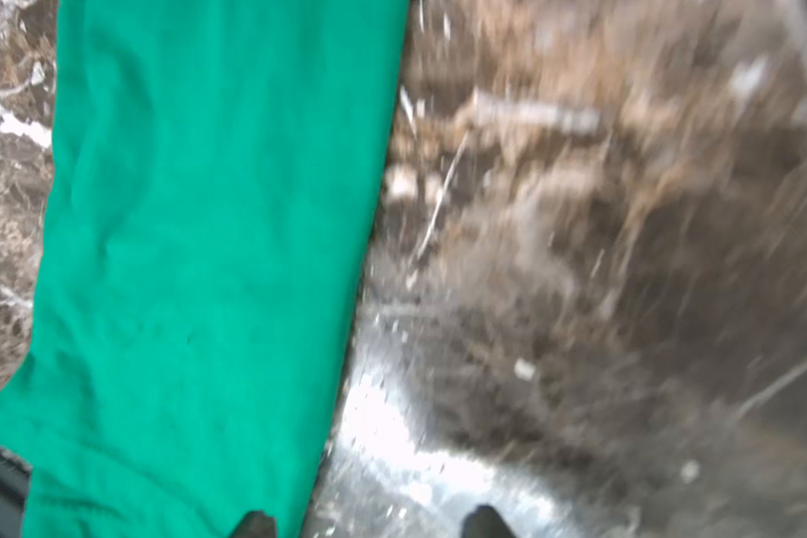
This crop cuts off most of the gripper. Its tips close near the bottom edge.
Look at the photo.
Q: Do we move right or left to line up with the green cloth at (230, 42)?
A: left
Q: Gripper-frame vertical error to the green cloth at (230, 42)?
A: up 100 mm
